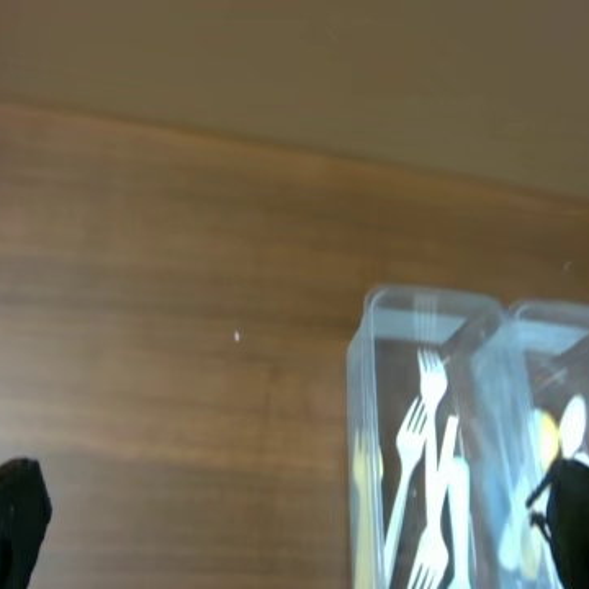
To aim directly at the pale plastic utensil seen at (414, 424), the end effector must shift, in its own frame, down.
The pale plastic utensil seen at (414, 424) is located 17.5in from the end effector's fingertips.
